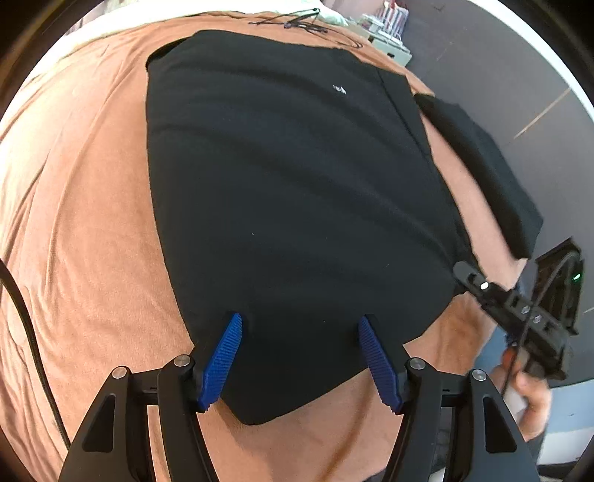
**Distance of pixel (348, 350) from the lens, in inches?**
5.0 in from the camera.

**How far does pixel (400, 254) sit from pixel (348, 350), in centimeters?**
Roughly 8.4 cm in a straight line.

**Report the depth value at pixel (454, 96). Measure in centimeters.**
Depth: 90.5 cm.

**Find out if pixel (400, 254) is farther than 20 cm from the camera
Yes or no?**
no

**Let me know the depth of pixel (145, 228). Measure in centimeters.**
Depth: 13.7 cm.

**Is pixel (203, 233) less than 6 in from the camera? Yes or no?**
yes

